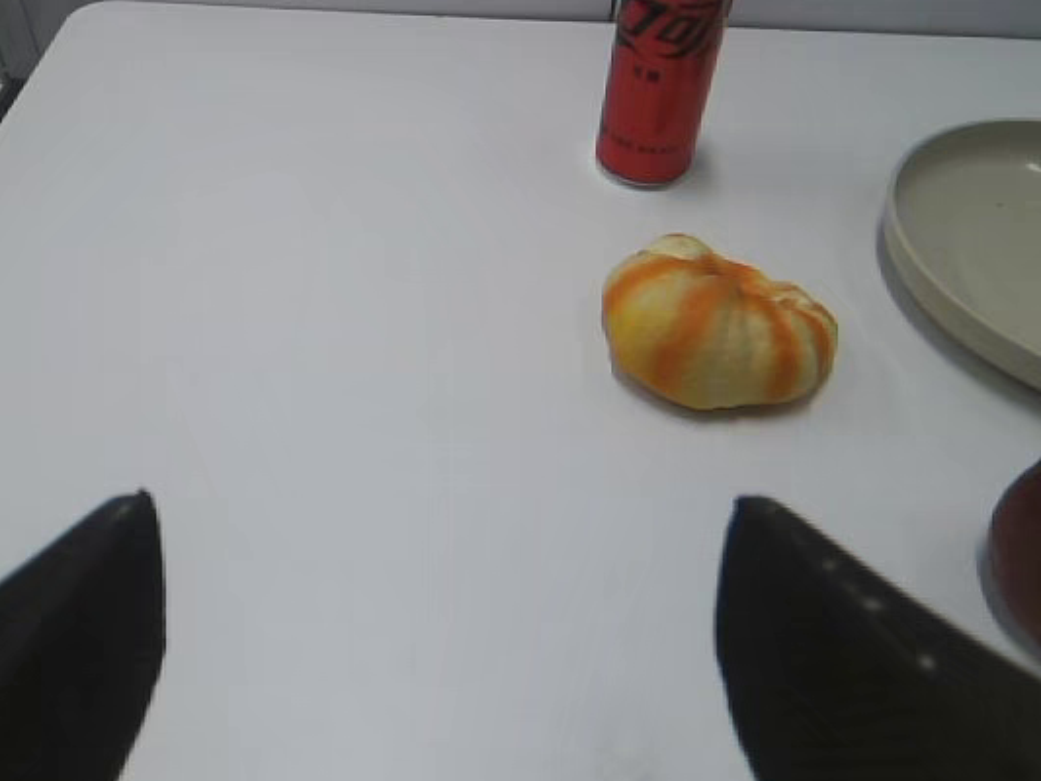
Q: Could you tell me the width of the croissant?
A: approx. 9.9 cm
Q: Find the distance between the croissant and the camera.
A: approx. 39.8 cm
